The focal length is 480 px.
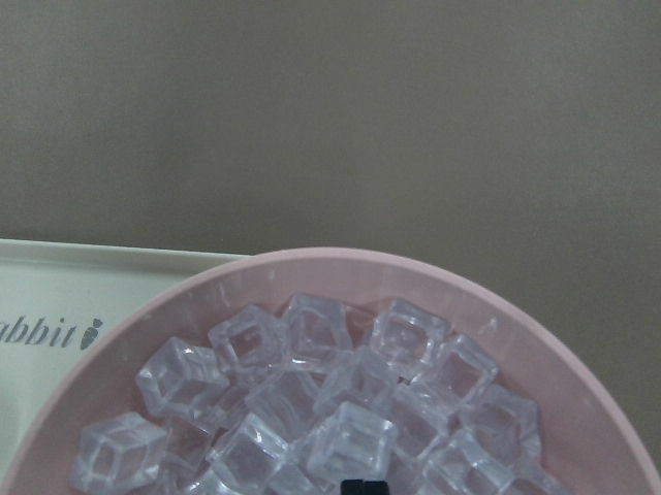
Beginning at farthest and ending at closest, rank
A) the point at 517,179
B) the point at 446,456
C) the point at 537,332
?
the point at 517,179
the point at 446,456
the point at 537,332

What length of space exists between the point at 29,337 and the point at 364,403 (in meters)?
0.192

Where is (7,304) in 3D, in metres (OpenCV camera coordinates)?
(-0.175, 0.030, 0.260)

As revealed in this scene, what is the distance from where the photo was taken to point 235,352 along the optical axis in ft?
0.571

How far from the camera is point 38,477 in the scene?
149 mm

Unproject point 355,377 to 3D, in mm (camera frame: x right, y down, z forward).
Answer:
(9, 45, 170)

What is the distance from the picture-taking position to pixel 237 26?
0.985 feet

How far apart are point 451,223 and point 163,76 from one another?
0.638 ft

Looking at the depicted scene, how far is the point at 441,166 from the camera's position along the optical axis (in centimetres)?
26.9

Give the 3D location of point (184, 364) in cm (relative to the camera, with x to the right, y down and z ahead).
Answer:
(-5.2, 4.0, 17.0)

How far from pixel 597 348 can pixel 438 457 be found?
0.124 m

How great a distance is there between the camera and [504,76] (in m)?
0.281

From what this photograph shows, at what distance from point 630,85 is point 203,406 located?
285mm

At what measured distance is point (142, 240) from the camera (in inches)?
10.54

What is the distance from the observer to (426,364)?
0.171 metres

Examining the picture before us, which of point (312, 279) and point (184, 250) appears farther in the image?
point (184, 250)

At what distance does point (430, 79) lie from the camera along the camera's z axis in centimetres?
28.3

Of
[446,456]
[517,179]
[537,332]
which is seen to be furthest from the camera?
[517,179]

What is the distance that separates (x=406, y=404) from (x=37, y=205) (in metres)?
0.238

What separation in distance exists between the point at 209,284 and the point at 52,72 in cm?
23.3

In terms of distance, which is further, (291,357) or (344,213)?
(344,213)

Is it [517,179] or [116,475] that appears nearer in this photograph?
[116,475]

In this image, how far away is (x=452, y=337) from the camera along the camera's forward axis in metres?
0.169
